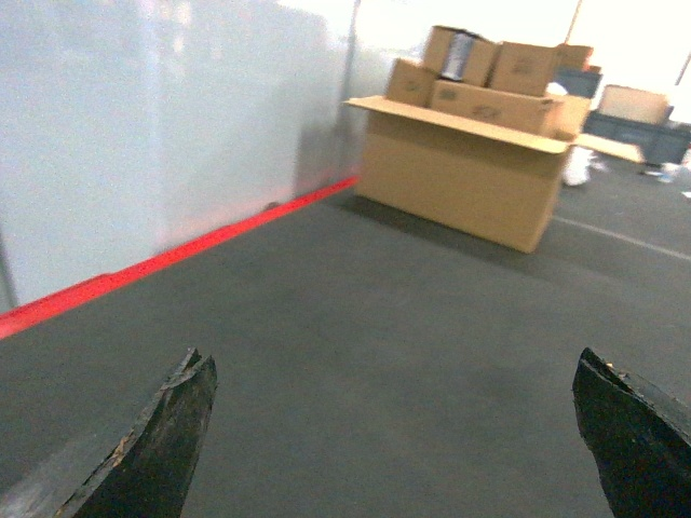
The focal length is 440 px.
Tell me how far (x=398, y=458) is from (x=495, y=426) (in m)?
0.128

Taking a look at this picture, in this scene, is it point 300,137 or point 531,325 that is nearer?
point 531,325

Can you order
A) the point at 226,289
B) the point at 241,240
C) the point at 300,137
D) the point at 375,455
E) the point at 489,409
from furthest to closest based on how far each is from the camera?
the point at 300,137 > the point at 241,240 > the point at 226,289 > the point at 489,409 > the point at 375,455

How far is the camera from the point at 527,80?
0.948 m

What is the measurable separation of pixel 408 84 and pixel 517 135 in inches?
12.37

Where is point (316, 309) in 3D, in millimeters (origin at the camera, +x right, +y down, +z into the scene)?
(-58, 57, 657)

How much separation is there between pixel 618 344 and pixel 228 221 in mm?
735

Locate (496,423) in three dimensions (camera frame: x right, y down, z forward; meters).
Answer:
(0.161, 0.174, 0.499)

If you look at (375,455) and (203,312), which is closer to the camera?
(375,455)

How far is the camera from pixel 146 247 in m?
0.719

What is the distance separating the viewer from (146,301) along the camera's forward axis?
61.4cm

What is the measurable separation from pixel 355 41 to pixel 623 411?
1150 millimetres

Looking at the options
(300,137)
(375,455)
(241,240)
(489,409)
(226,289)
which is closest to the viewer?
(375,455)

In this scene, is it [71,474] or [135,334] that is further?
[135,334]

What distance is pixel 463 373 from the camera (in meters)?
0.573

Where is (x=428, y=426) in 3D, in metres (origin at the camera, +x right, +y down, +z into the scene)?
(0.079, 0.171, 0.479)

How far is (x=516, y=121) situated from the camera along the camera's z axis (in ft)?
3.041

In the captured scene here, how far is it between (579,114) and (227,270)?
37.29 inches

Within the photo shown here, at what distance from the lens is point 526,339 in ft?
2.200

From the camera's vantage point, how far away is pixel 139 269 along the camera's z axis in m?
0.696

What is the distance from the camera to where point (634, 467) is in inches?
3.13

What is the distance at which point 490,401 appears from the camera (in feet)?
1.742

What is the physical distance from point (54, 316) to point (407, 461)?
0.472m
